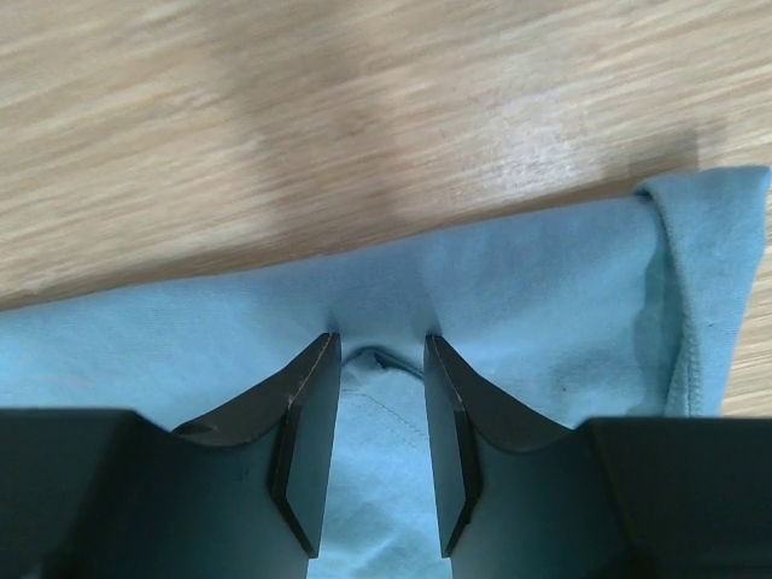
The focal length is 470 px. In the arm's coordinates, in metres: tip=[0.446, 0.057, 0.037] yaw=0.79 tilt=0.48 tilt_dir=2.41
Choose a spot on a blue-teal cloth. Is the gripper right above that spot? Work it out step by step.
Blue-teal cloth: at (598, 308)
Where the gripper would land: (380, 335)
Offset right in the picture ≈ 0.067 m
Offset up in the picture ≈ 0.013 m
Picture right, in the arm's axes = (cos(yaw), sin(yaw)) = (cos(0.79), sin(0.79)) = (0.704, 0.710)
Picture up, in the arm's axes = (-sin(yaw), cos(yaw)) = (-0.710, 0.704)
Move = offset right * picture right + offset up * picture up = 0.067 * (0.704, 0.710) + 0.013 * (-0.710, 0.704) = (0.038, 0.057) m
Goal = tip + move = (0.446, 0.057) + (0.038, 0.057) = (0.484, 0.114) m
Length of the move = sqrt(0.038^2 + 0.057^2) = 0.069 m
Lined up (within 0.02 m)? 0.069 >= 0.02, so no
